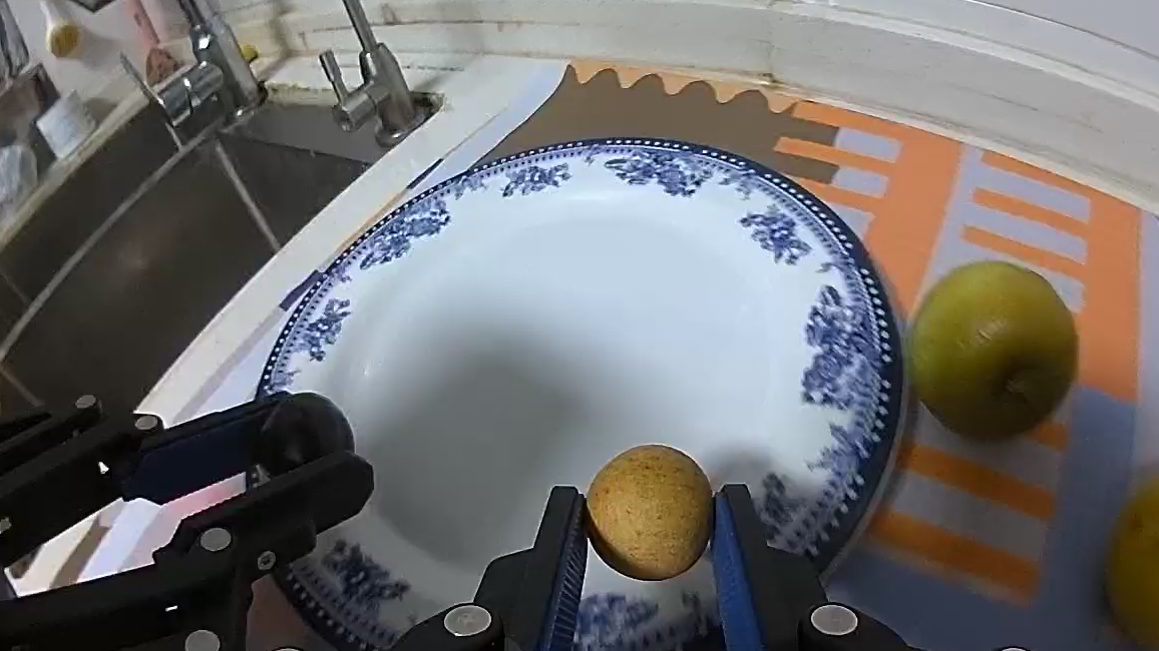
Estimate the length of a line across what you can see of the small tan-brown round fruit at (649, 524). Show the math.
Actual span ≈ 2.6 cm
Edge pixels: (649, 445), (649, 579)
Span in pixels = 579 − 445 = 134 px
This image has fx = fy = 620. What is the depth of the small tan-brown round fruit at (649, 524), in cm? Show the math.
Depth = focal length × actual span / span in pixels = 620 × 2.6 / 134 = 12.0 cm
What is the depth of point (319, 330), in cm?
21.4
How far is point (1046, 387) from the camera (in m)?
0.134
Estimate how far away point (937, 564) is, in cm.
14.0
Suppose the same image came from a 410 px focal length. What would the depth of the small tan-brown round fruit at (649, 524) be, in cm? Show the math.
Depth = focal length × actual span / span in pixels = 410 × 2.6 / 134 = 8.0 cm
